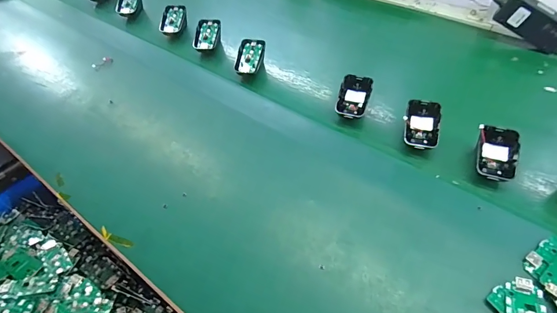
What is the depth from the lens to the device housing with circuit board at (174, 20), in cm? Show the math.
Opposite edges: (172, 5), (172, 35)
Real size across the view ≈ 6.1 cm
Size in pixels = 35 - 5 = 30 px
Focal length ≈ 330 px
Depth = focal length · real size / size in pixels = 330 · 6.1 / 30 = 67.1 cm
